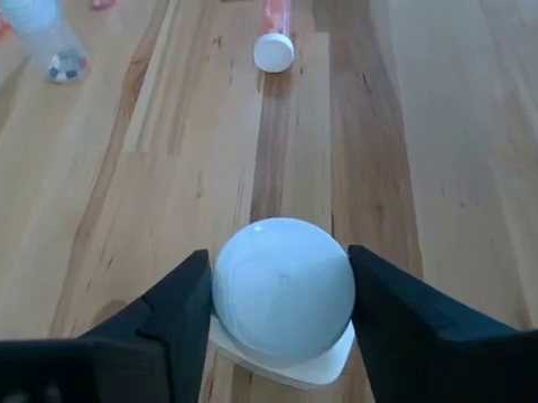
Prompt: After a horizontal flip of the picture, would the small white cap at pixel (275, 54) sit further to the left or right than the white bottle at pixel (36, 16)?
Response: Left.

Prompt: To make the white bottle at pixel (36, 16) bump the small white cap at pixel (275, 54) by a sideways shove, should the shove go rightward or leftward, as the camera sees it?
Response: Rightward.

